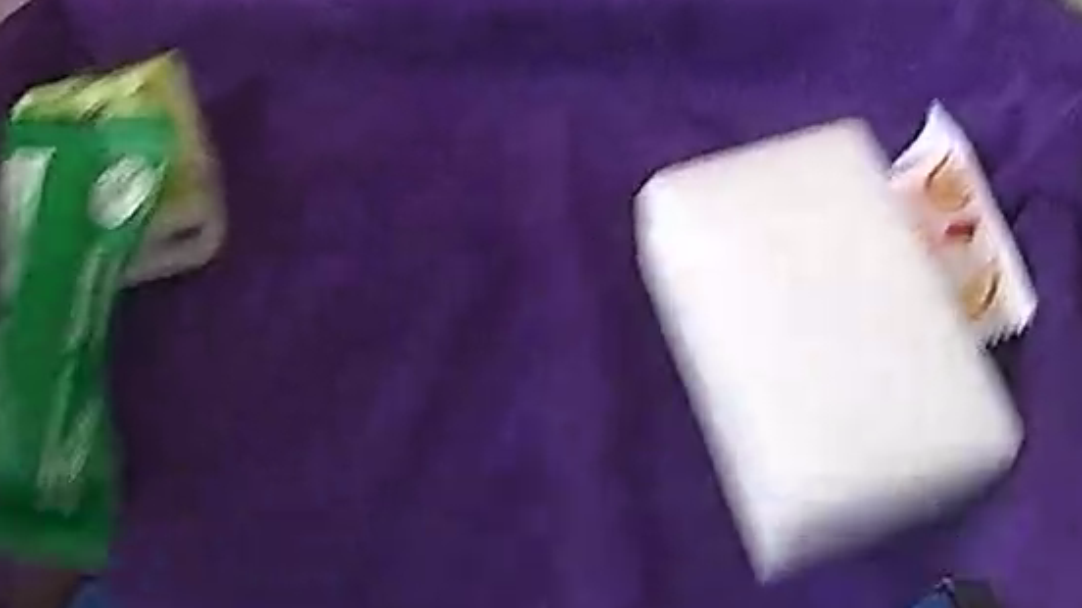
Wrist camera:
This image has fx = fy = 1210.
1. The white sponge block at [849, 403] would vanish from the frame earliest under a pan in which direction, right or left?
left
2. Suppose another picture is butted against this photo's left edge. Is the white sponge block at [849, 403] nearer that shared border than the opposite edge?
no
